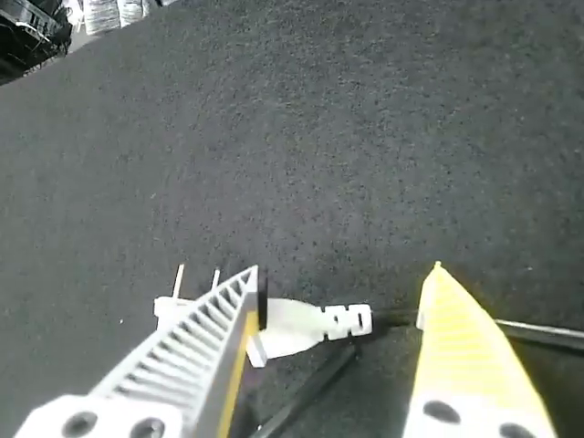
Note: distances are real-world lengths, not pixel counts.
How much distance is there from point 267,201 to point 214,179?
0.03 m

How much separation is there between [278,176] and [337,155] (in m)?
0.02

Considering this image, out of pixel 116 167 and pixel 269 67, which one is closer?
pixel 269 67

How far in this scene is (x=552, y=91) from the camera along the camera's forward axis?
11.5 centimetres

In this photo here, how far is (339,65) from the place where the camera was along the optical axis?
14.7 cm

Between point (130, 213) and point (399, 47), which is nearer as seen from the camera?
point (399, 47)

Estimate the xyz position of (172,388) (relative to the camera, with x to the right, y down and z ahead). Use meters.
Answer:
(-0.022, 0.035, 0.083)

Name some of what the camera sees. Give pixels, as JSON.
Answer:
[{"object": "white two-prong plug", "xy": [301, 325]}]

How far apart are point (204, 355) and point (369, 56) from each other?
110mm

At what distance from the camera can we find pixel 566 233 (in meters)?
0.11

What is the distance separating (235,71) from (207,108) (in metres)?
0.02

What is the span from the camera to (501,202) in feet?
0.38

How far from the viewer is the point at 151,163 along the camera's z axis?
0.18 metres

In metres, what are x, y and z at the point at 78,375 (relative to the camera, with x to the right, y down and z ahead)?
(-0.082, 0.065, 0.168)

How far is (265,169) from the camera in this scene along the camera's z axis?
0.496 feet

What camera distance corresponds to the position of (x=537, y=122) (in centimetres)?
11.5

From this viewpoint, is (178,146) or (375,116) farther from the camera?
(178,146)

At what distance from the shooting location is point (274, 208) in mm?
146
